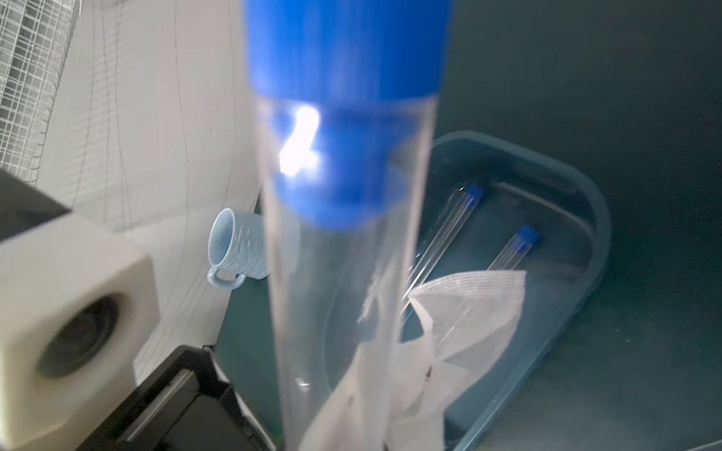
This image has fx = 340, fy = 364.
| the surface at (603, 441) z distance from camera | 23.0 centimetres |
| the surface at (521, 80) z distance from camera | 34.1 centimetres |
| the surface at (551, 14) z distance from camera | 34.0 centimetres |
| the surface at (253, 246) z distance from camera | 51.2 centimetres |
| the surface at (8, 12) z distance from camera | 39.8 centimetres |
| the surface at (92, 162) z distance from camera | 48.9 centimetres |
